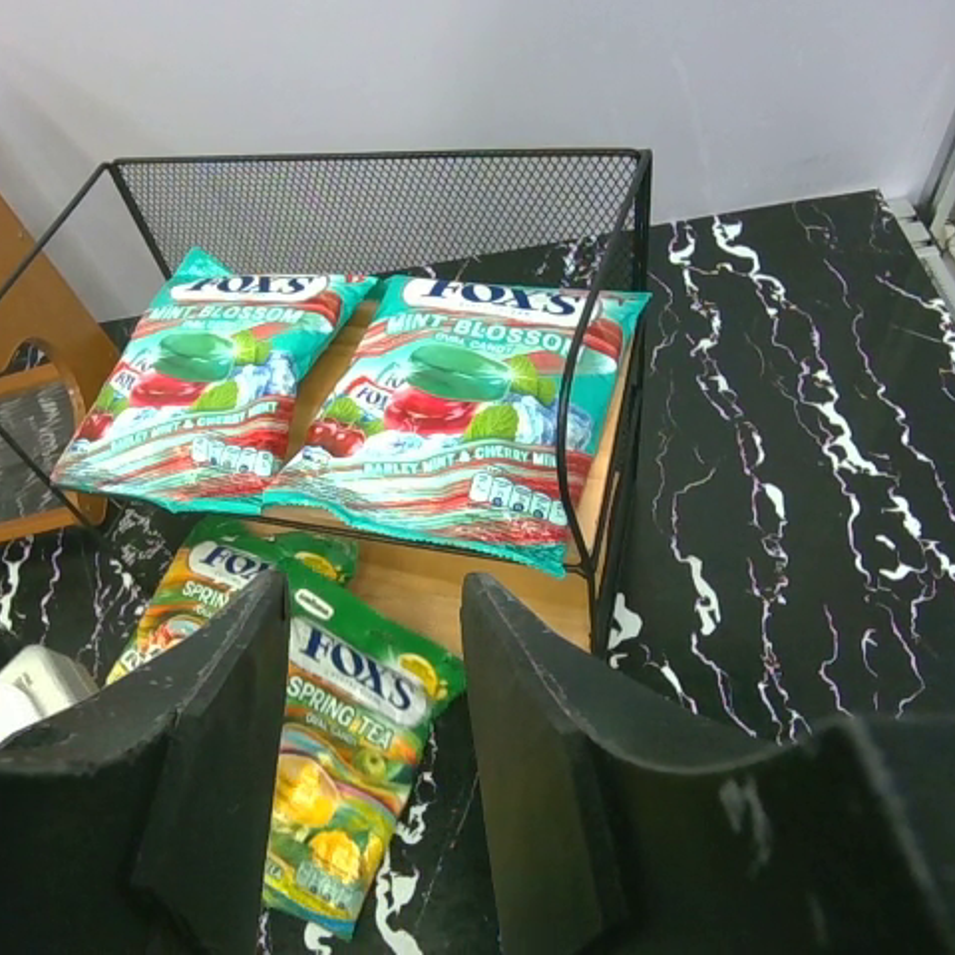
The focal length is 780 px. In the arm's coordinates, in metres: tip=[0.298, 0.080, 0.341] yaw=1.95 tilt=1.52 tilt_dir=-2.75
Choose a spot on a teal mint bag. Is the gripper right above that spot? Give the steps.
Teal mint bag: pixel (184, 432)
Spot straight below the gripper: (532, 890)
Gap right in the image ≈ -0.122 m
Gap up in the image ≈ 0.167 m
Image right, in the arm's axes = (cos(yaw), sin(yaw)) = (cos(1.95), sin(1.95)) = (-0.370, 0.929)
Image up, in the arm's axes = (-sin(yaw), cos(yaw)) = (-0.929, -0.370)
Move = gap right · image right + gap up · image up = -0.122 · (-0.370, 0.929) + 0.167 · (-0.929, -0.370) = (-0.110, -0.175) m
New position = tip + move = (0.298, 0.080) + (-0.110, -0.175) = (0.188, -0.095) m
Length of the move = √((-0.110)² + (-0.175)²) = 0.207 m
Lined up (within 0.02 m)? 0.207 ≥ 0.02, so no
